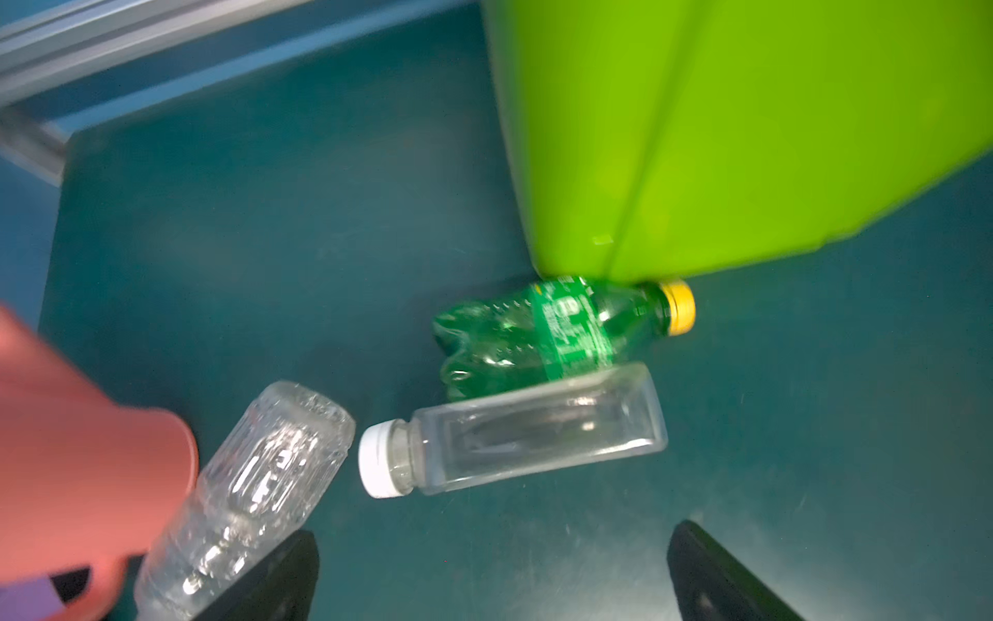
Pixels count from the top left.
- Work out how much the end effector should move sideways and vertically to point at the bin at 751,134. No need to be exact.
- 9 centimetres to the right, 9 centimetres up.
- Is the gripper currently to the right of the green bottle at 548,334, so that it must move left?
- No.
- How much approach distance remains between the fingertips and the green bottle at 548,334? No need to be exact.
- 11 centimetres.
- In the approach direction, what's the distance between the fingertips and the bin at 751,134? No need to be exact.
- 8 centimetres.
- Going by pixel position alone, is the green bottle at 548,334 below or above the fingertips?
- Above.
